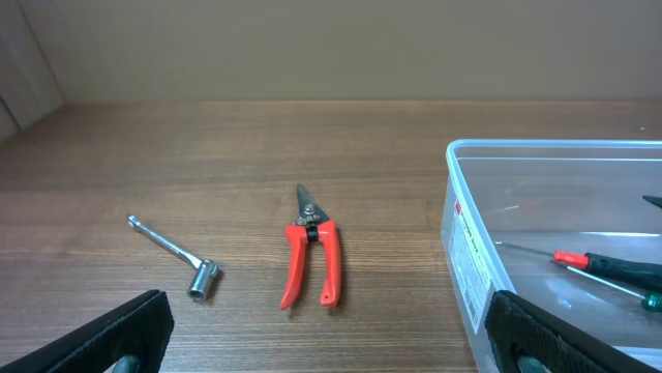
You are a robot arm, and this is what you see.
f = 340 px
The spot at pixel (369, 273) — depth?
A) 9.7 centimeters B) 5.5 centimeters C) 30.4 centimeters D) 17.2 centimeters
C)
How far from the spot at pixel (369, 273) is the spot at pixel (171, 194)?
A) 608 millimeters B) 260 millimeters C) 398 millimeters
B)
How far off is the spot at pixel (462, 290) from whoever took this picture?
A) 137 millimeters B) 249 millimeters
B)
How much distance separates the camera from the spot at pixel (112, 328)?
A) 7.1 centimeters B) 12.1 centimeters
A)
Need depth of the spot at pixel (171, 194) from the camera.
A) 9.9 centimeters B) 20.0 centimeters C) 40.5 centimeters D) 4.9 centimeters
C)
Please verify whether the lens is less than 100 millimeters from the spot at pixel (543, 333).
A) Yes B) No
A)
